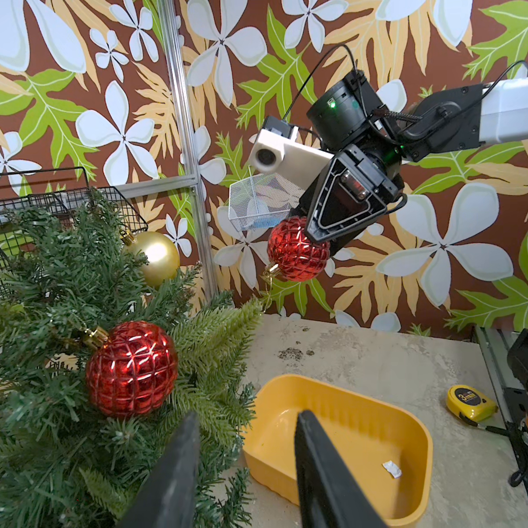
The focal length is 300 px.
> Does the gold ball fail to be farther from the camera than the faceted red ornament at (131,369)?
No
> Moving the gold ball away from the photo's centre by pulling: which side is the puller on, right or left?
Left
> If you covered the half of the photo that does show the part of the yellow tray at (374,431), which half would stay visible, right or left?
Left
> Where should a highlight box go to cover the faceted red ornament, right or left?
Left
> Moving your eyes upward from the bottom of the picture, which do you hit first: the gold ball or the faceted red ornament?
The faceted red ornament
